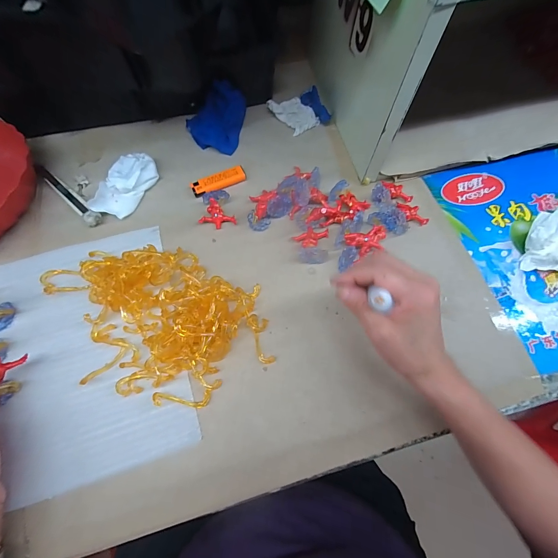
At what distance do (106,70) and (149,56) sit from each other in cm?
13.1

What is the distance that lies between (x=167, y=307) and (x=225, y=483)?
0.194m

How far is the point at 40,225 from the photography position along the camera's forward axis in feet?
1.289

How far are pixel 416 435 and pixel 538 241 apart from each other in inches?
11.35

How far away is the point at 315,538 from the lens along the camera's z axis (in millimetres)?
302

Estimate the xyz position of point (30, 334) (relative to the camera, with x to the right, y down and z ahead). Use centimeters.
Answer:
(-29.3, 6.6, 34.4)

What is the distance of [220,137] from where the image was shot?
1.484ft

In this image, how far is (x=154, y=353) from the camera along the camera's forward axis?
0.305 meters

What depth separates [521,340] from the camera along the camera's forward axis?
13.68 inches

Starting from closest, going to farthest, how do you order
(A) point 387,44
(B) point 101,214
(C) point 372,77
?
(A) point 387,44 → (C) point 372,77 → (B) point 101,214

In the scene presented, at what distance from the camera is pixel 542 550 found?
26.2cm

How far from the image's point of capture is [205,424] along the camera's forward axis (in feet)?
1.017

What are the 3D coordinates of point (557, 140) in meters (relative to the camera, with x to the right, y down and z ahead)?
(0.415, -0.206, 0.433)

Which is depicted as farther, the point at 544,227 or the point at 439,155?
the point at 439,155

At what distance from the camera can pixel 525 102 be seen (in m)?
0.474

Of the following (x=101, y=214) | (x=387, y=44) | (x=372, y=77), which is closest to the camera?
(x=387, y=44)

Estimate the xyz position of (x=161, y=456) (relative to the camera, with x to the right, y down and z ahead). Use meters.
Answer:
(-0.121, 0.183, 0.299)

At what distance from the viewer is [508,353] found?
34.5 cm

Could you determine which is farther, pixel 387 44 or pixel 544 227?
pixel 544 227

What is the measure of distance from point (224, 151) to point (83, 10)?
0.225m

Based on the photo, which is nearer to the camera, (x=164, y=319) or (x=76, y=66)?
(x=164, y=319)

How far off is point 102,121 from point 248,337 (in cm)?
42.4

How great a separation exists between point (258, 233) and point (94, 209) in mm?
223
